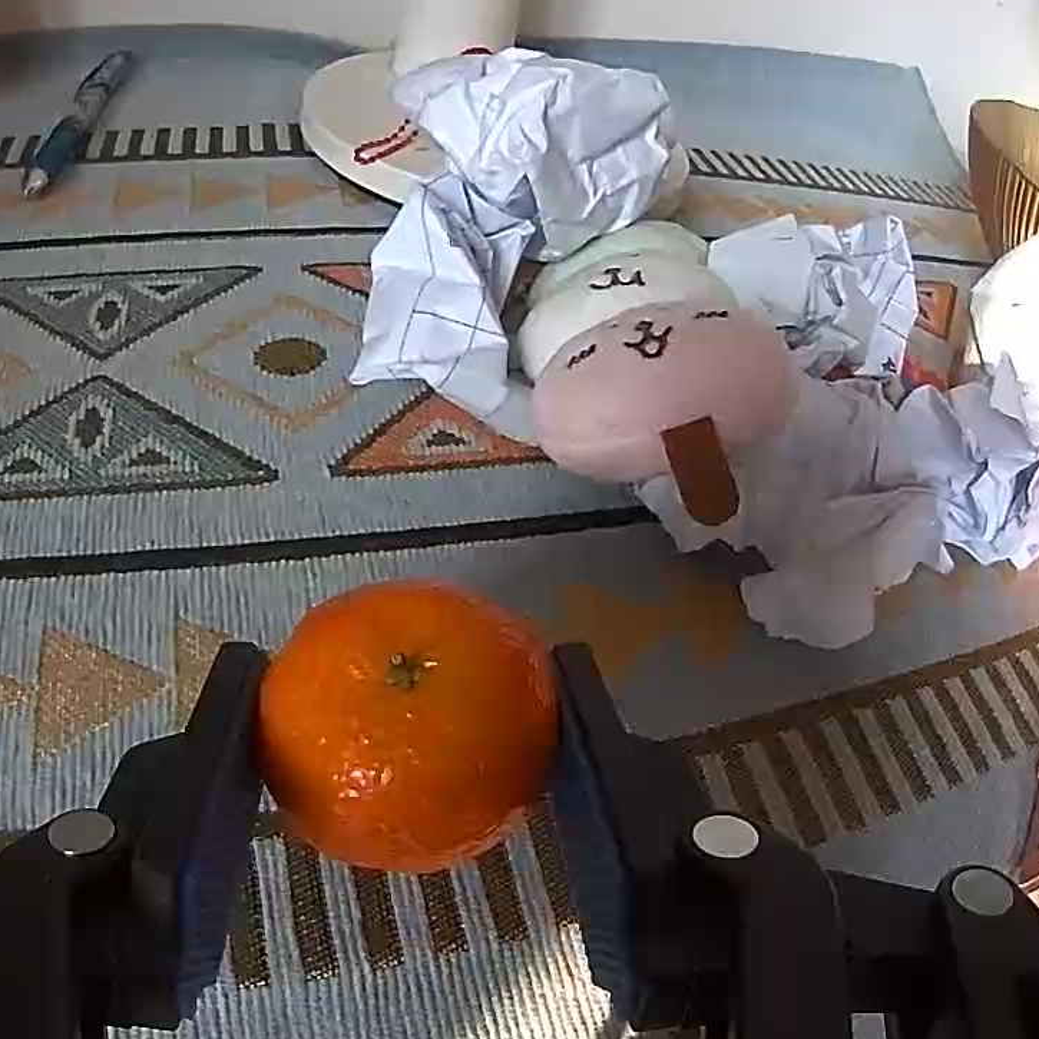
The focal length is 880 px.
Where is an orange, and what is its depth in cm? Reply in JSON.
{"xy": [410, 702], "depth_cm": 9.7}
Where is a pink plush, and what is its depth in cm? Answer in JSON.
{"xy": [649, 373], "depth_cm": 16.2}
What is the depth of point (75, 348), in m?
0.223
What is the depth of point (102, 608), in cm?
16.6
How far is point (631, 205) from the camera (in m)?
0.219
